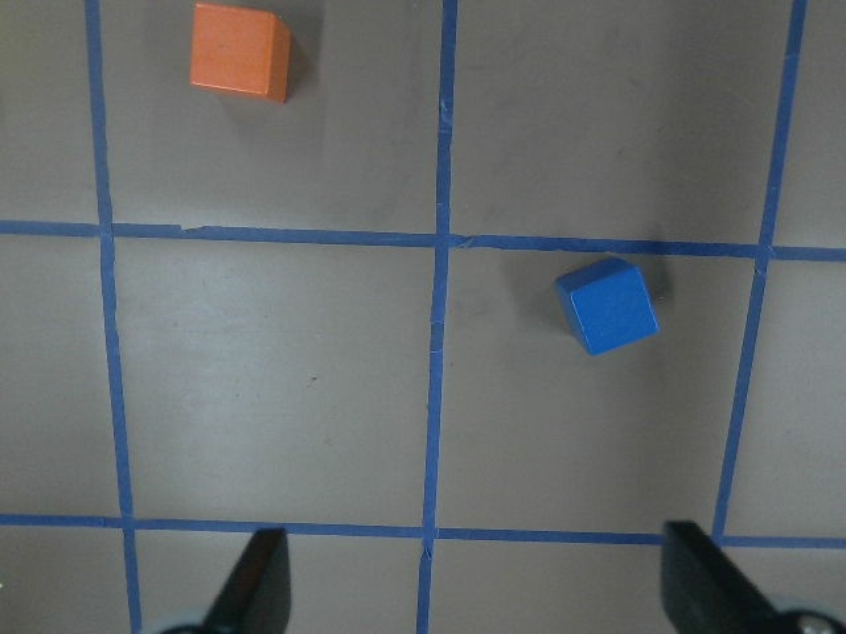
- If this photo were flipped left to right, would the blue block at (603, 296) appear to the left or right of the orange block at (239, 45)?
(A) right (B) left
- (B)
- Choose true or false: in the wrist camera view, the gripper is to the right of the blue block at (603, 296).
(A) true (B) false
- (B)
